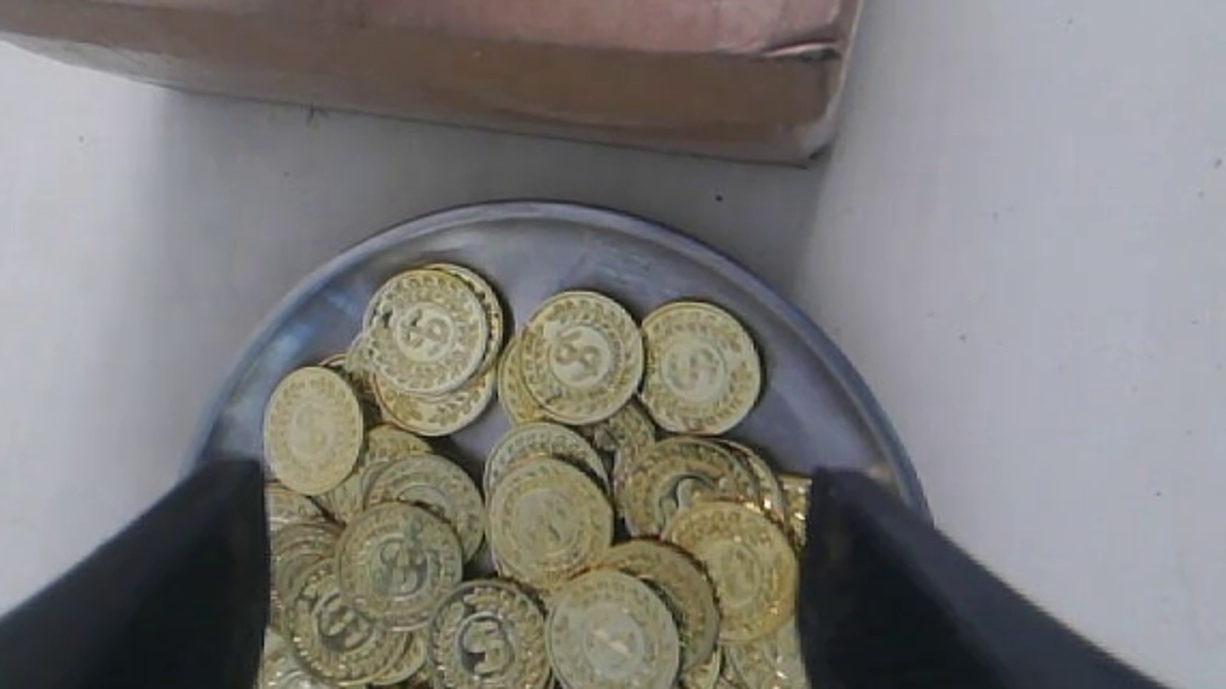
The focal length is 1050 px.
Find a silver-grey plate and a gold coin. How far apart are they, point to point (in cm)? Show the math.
Silver-grey plate: pixel (819, 419), depth ≈ 25.2 cm
Gold coin: pixel (703, 380), depth ≈ 26.3 cm
Offset in the image plane ≈ 2.7 cm
Depth offset = 26.3 - 25.2 = 1.1 cm
Distance = √(offset in the image plane² + depth offset²) = √(2.7² + 1.1²) = 2.9 cm
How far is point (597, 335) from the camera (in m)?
0.273
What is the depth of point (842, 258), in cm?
26.4
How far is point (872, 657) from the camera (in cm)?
9.8
